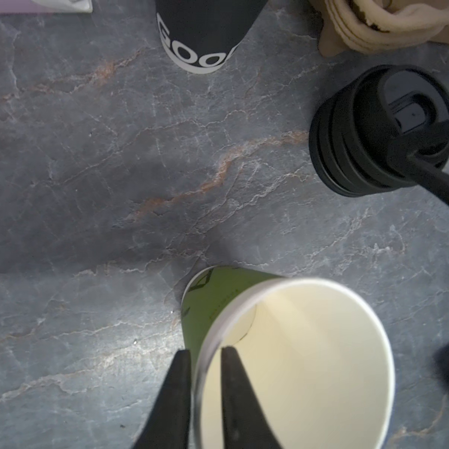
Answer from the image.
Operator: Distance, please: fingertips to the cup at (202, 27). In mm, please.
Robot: I'd put it at 167mm.
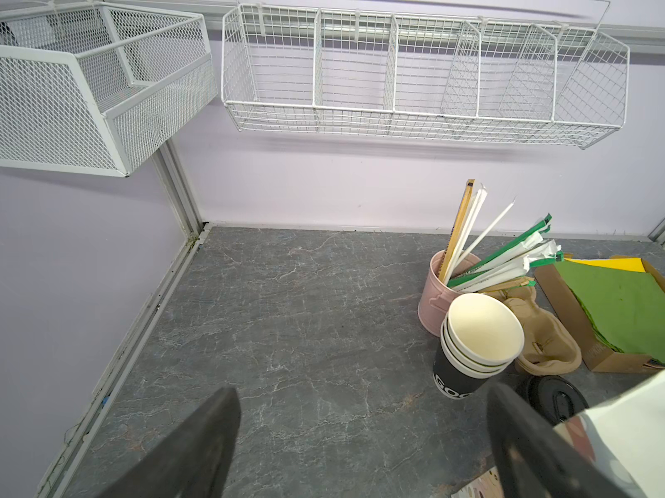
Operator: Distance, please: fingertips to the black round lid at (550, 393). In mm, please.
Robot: I'd put it at 420mm.
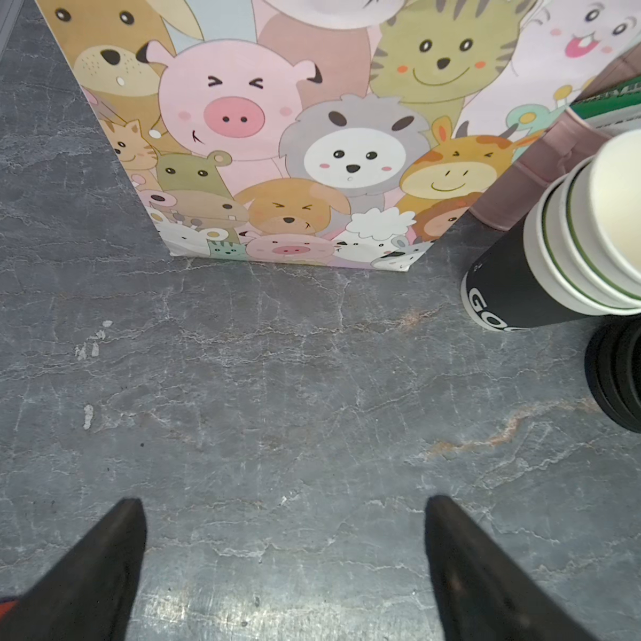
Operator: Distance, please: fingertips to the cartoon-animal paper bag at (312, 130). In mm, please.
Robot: I'd put it at 153mm.
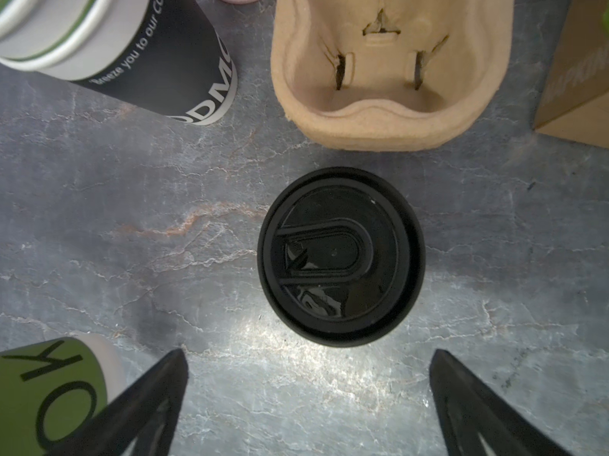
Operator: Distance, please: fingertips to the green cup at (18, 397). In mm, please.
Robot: I'd put it at 146mm.
